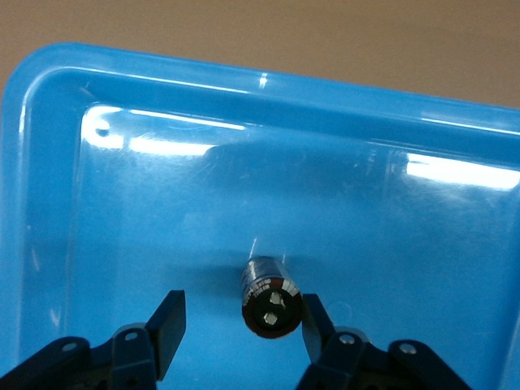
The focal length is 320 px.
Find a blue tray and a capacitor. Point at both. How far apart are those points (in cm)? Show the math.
Blue tray: at (154, 170), depth: about 18.7 cm
Capacitor: at (271, 296), depth: about 15.3 cm
Difference in the image plane: about 9.4 cm
Depth difference = 18.7 - 15.3 = 3.4 cm
Straight-line distance = sqrt(difference in the image plane^2 + depth difference^2) = sqrt(9.4^2 + 3.4^2) = 10.0 cm
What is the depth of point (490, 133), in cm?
15.9
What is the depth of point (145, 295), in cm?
19.8
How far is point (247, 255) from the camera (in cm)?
19.5
